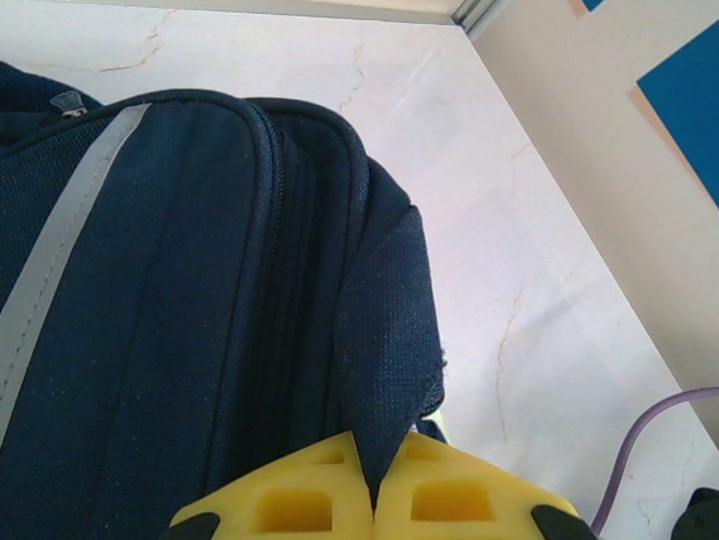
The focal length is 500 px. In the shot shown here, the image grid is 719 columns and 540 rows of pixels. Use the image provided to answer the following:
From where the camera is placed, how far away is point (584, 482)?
0.463 m

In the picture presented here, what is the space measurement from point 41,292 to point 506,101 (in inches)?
26.23

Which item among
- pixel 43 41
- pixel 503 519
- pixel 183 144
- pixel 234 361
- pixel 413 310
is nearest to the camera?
pixel 503 519

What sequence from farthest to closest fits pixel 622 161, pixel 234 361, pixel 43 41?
pixel 622 161
pixel 43 41
pixel 234 361

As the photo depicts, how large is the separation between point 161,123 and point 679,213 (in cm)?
66.3

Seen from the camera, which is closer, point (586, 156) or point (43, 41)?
point (43, 41)

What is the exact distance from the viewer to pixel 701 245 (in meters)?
0.614

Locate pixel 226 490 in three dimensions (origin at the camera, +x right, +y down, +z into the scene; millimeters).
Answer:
(-19, 31, 70)

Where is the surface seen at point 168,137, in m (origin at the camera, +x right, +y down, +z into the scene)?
(-0.058, -0.040, 0.152)

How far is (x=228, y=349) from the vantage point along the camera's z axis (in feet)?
0.377

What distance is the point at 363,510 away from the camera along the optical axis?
0.211ft

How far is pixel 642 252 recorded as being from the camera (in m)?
0.667

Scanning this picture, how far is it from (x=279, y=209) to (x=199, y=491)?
68mm

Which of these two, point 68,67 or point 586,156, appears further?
point 586,156

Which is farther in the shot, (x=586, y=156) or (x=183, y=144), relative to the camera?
(x=586, y=156)

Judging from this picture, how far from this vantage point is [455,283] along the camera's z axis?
48.6 cm

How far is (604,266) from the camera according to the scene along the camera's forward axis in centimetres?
64.0

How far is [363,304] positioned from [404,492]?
0.033 m

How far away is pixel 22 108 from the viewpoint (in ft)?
0.847

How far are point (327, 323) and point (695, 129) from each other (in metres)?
0.658

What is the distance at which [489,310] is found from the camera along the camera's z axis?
0.495 meters

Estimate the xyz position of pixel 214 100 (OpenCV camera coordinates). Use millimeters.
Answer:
(-43, -50, 147)

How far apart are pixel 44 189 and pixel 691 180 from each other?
684 mm
